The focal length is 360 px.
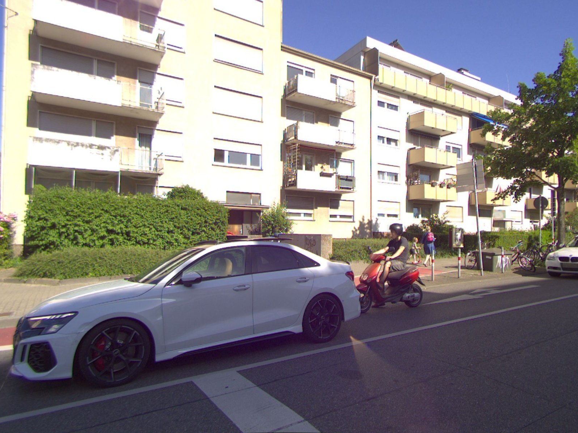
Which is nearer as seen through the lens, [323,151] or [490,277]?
[490,277]

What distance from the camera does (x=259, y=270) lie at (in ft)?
14.8

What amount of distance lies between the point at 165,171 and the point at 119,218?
221 inches

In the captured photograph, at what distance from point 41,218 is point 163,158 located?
7.01m

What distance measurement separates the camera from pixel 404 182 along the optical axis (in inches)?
1113

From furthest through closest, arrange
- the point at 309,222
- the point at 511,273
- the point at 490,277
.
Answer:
1. the point at 309,222
2. the point at 511,273
3. the point at 490,277

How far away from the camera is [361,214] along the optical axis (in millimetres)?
25746

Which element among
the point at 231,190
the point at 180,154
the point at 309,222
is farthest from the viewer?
the point at 309,222

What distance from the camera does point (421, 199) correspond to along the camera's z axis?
29.3m

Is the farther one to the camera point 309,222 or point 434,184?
point 434,184

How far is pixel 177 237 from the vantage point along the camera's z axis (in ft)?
46.1

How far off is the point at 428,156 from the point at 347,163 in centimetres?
684

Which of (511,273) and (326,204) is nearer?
(511,273)

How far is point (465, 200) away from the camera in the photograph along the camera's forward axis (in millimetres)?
32509

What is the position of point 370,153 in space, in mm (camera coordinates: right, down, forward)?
(5986, -4443, 26209)

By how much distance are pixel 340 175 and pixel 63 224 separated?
15675 millimetres

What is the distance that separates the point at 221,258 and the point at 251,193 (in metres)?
16.2

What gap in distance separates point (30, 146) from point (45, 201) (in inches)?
131

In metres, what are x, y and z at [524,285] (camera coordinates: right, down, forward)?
(6.32, 1.78, 9.51)

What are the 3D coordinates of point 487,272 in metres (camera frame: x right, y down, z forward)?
(6.92, 1.89, 12.36)

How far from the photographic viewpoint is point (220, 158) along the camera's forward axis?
2375 cm

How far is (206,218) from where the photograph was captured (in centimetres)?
1459

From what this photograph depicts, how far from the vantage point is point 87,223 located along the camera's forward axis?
12.3 metres
